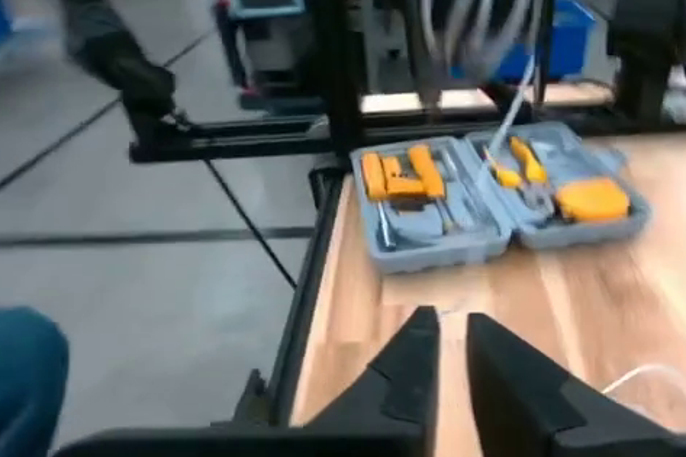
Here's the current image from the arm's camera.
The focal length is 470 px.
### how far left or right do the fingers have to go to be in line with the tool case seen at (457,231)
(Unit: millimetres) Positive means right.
30

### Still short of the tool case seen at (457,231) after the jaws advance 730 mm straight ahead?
no

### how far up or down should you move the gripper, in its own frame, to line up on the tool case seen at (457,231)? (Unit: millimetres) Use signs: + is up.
-73

